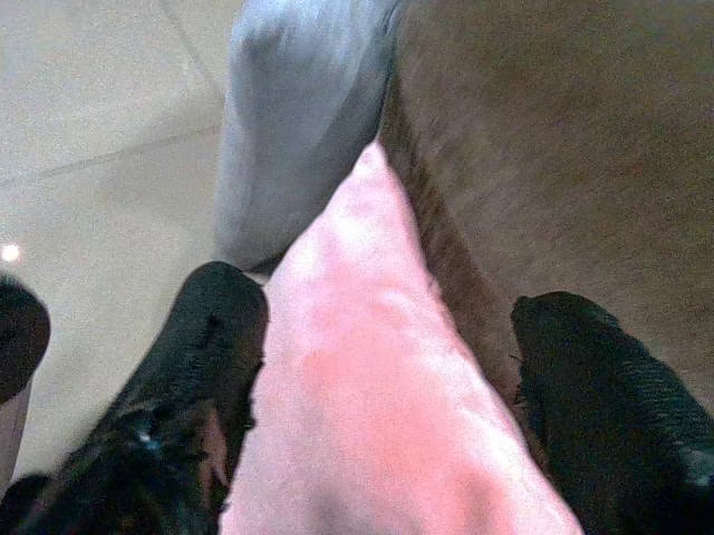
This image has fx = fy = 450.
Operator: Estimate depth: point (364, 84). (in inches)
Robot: 14.4 inches
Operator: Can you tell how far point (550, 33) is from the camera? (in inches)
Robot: 10.2 inches
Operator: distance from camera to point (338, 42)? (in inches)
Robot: 12.9 inches
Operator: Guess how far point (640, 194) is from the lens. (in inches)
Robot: 7.9 inches
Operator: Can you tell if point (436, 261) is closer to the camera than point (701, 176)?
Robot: no
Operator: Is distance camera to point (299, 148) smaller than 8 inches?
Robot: no
